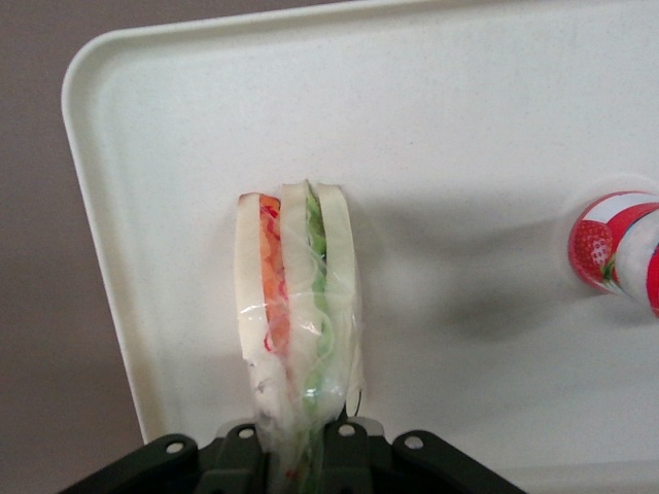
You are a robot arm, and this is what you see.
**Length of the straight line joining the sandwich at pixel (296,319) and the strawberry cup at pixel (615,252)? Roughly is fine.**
138 millimeters

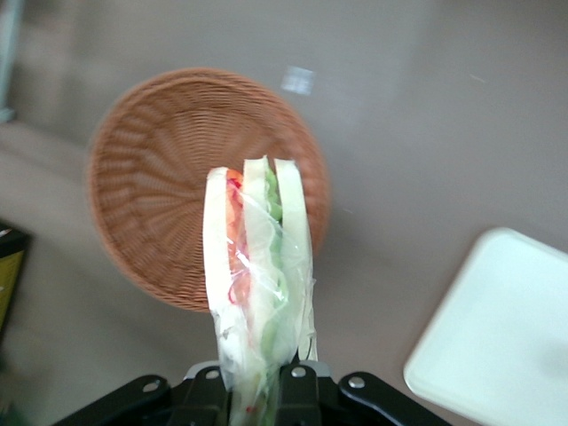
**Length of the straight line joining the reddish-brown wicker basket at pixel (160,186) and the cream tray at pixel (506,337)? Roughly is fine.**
518 millimeters

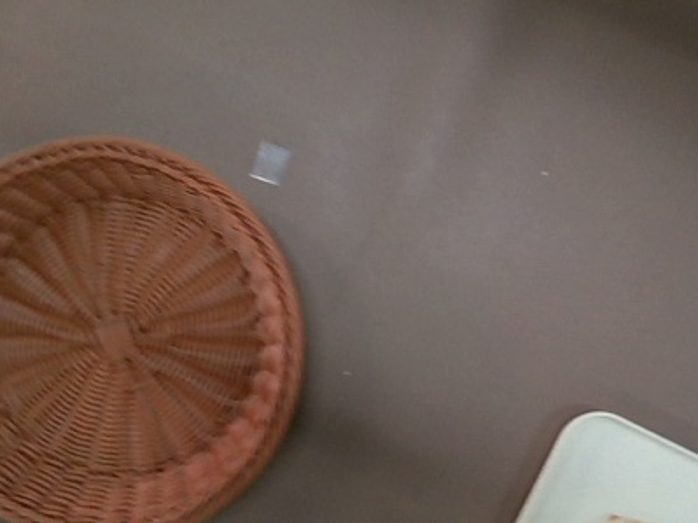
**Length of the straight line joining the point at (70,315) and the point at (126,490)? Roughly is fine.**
143 millimeters

